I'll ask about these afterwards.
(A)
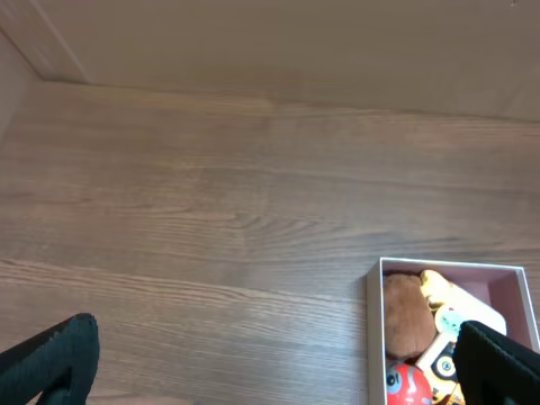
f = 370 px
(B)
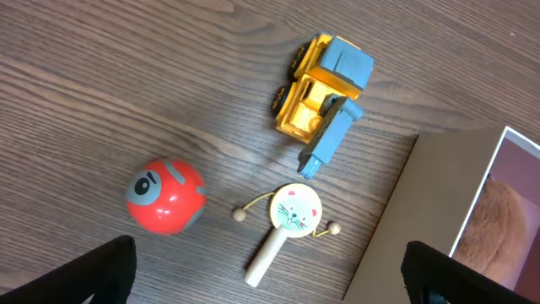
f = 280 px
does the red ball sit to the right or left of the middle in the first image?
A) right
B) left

A

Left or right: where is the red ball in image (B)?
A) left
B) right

A

